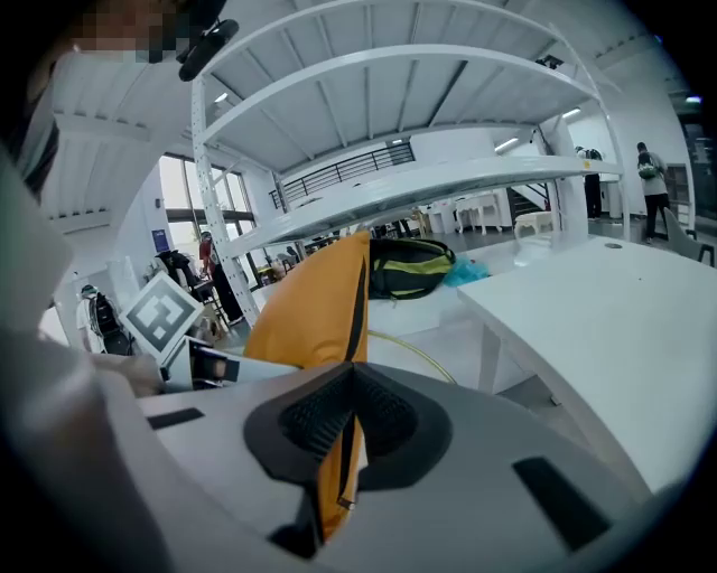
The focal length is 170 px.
Report the depth value at the spot at (499, 251). Measure in mm. No need to be exact.
=> 766
Which is nearest the camera out of the spot at (272, 256) and the spot at (412, 395)?
=> spot at (412, 395)
I want to know how far the spot at (341, 387) is from the camera. Measure in mm. No need to be exact.
=> 90
How far back from the lens is the spot at (436, 304)? Measure in mm. No need to be exact.
=> 488
